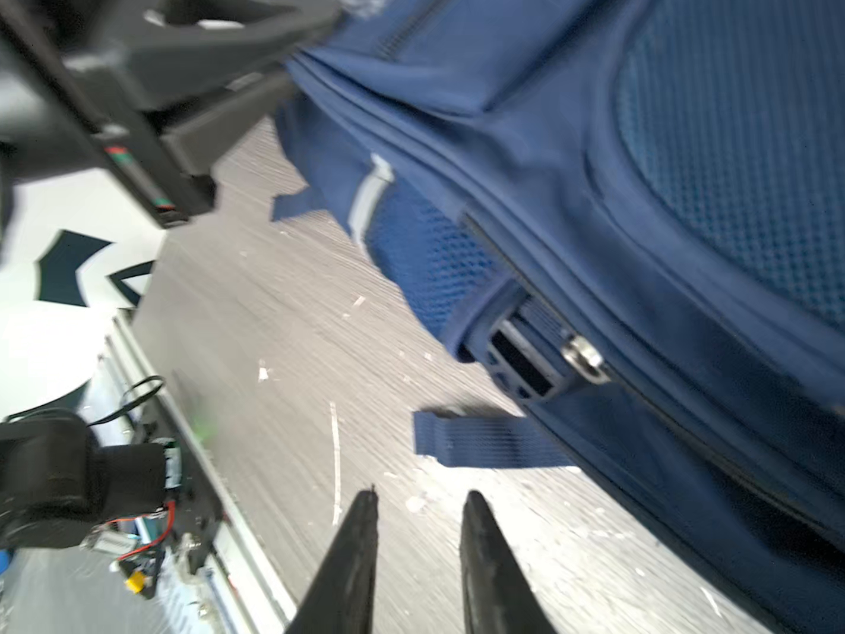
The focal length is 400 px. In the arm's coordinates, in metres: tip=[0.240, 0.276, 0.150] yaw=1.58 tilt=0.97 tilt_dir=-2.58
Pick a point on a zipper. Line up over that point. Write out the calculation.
Zipper: at (392, 43)
Going straight down, the gripper lands at: (419, 508)
Offset right in the picture ≈ -0.009 m
Offset up in the picture ≈ 0.133 m
Picture right, in the arm's axes = (cos(yaw), sin(yaw)) = (cos(1.58), sin(1.58)) = (-0.009, 1.000)
Picture up, in the arm's axes = (-sin(yaw), cos(yaw)) = (-1.000, -0.009)
Move = offset right * picture right + offset up * picture up = -0.009 * (-0.009, 1.000) + 0.133 * (-1.000, -0.009) = (-0.133, -0.010) m
New position = tip + move = (0.240, 0.276) + (-0.133, -0.010) = (0.107, 0.266) m
Length of the move = sqrt((-0.133)^2 + (-0.010)^2) = 0.133 m
Lined up before the move (within 0.02 m)? 0.133 >= 0.02, so no
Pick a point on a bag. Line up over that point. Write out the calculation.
Bag: at (701, 115)
Going straight down, the gripper lands at: (419, 508)
Offset right in the picture ≈ 0.070 m
Offset up in the picture ≈ 0.083 m
Picture right, in the arm's axes = (cos(yaw), sin(yaw)) = (cos(1.58), sin(1.58)) = (-0.009, 1.000)
Picture up, in the arm's axes = (-sin(yaw), cos(yaw)) = (-1.000, -0.009)
Move = offset right * picture right + offset up * picture up = 0.070 * (-0.009, 1.000) + 0.083 * (-1.000, -0.009) = (-0.084, 0.069) m
New position = tip + move = (0.240, 0.276) + (-0.084, 0.069) = (0.156, 0.345) m
Length of the move = sqrt((-0.084)^2 + 0.069^2) = 0.109 m
Lined up before the move (within 0.02 m)? 0.109 >= 0.02, so no
